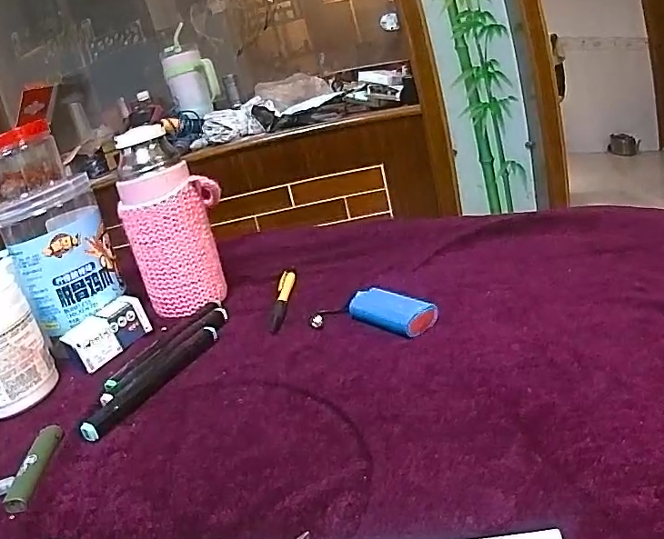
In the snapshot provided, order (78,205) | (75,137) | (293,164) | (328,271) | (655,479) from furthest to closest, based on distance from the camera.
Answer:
(75,137)
(293,164)
(328,271)
(78,205)
(655,479)

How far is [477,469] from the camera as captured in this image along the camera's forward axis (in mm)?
264

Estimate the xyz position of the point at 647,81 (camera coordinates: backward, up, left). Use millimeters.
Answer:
(-3923, 1684, -2585)

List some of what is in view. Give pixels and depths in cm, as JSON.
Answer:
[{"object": "green pen", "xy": [31, 470], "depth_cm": 31.3}, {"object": "blue battery pack", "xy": [395, 313], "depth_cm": 41.8}, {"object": "pink-sleeved bottle", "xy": [172, 243], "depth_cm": 49.3}, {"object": "small yellow-black pen", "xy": [283, 297], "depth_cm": 51.2}]

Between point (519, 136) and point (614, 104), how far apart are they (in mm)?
3486

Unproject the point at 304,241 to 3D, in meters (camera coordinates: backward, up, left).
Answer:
(-0.651, 0.033, 0.032)

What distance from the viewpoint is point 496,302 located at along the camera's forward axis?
1.427 ft

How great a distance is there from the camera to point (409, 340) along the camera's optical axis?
0.40 meters

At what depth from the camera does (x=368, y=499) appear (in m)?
0.26

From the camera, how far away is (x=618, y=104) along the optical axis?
401.8 centimetres

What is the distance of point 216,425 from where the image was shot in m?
0.34

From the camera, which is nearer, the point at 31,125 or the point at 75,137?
the point at 31,125

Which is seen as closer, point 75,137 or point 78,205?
point 78,205

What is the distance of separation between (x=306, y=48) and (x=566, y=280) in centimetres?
100.0

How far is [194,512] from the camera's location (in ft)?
0.88

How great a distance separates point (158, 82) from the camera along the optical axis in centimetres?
134.4

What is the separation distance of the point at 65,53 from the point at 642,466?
155.3cm

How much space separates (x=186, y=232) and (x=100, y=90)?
43.14 inches
